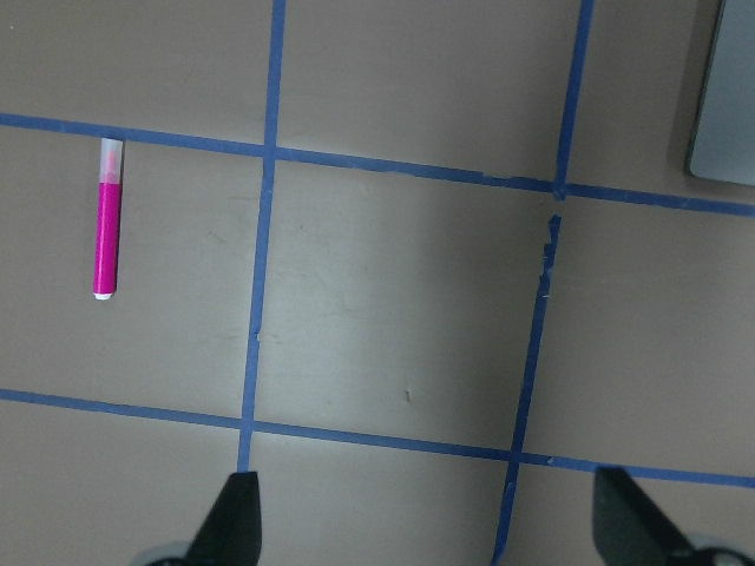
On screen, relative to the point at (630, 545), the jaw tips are higher.
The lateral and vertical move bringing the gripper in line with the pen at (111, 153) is 23.6 centimetres left and 13.2 centimetres up.
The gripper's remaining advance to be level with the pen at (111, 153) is 30.4 centimetres.
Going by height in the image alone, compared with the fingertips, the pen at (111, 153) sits higher.
